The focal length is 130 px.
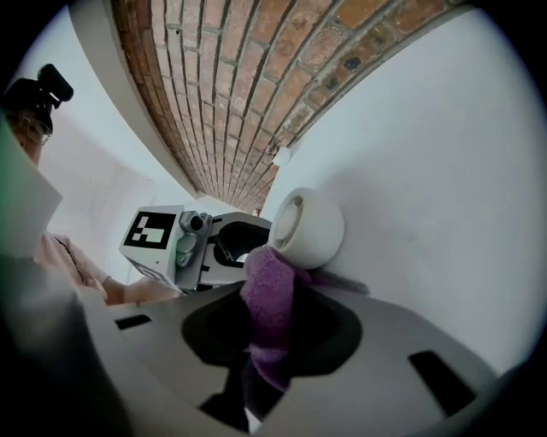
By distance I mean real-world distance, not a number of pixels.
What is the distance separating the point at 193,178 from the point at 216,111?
1176 millimetres

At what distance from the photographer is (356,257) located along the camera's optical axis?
0.275 ft

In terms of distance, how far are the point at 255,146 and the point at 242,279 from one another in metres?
0.506

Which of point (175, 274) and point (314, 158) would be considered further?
point (314, 158)

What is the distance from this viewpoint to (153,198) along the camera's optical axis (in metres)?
1.687

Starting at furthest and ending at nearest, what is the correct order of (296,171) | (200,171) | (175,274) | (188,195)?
(188,195)
(200,171)
(296,171)
(175,274)

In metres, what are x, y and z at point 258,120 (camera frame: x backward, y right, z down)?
(-0.360, -0.047, -0.304)

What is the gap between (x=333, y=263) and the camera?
10.1 cm

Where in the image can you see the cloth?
(268, 299)

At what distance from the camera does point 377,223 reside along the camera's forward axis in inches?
3.11

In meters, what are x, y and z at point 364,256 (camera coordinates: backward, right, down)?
(-0.078, 0.065, 0.029)

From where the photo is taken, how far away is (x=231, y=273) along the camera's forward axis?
127 mm

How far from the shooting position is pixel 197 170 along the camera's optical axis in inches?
38.99

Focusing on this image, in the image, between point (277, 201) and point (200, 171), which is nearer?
point (277, 201)

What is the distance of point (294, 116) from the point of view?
30.6 centimetres

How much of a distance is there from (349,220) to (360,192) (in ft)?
0.092

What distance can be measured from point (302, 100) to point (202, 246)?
14.73 inches

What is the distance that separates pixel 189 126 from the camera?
0.470m
